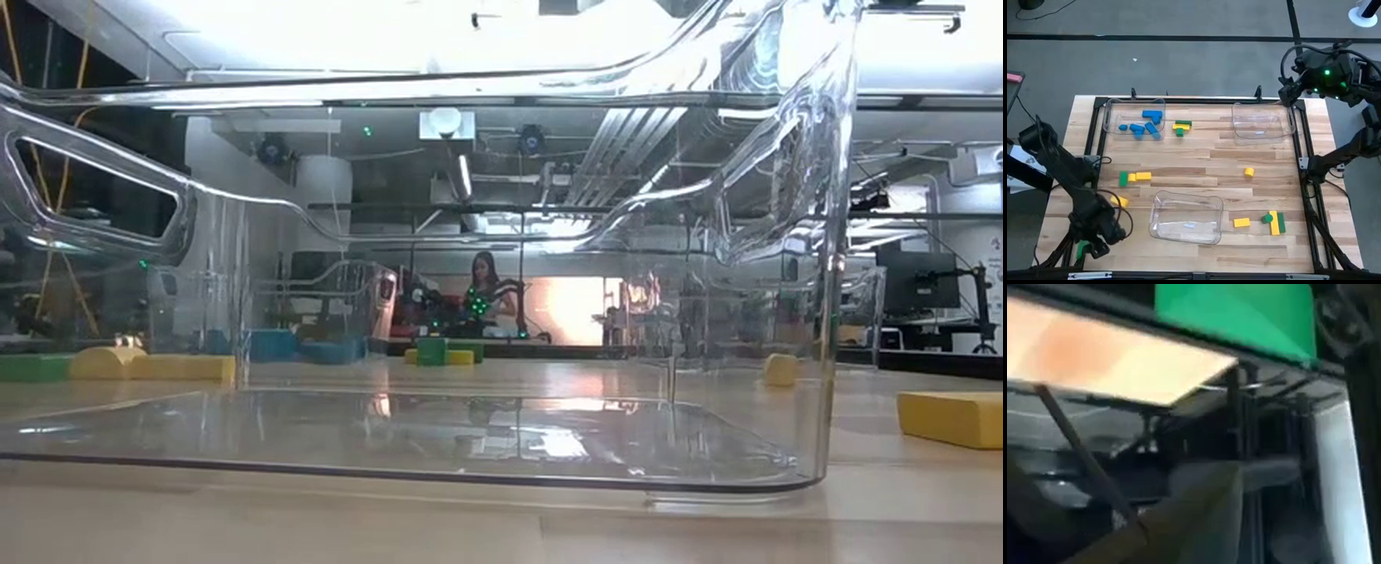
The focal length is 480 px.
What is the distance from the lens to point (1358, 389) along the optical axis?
0.178 metres

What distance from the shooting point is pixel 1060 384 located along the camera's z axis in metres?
0.330

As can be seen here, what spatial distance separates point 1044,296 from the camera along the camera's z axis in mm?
196

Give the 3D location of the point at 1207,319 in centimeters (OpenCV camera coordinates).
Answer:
(0.4, -3.1, 14.1)

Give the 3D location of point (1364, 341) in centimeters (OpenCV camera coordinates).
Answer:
(6.6, -3.2, 17.5)

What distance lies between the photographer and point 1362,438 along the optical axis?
17.2 cm

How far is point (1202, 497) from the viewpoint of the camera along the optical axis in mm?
86

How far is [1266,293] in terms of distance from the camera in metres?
0.146

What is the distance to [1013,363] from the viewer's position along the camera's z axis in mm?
296

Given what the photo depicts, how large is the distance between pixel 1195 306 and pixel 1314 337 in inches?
2.33

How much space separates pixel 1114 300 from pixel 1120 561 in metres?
0.152

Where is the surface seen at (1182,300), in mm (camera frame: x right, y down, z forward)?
(-3, -33, 131)

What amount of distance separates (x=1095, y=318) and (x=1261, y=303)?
0.308ft

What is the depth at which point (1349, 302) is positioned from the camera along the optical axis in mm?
173

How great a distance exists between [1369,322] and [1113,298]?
102 mm

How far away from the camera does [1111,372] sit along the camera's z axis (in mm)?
314

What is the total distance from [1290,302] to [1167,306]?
49 millimetres
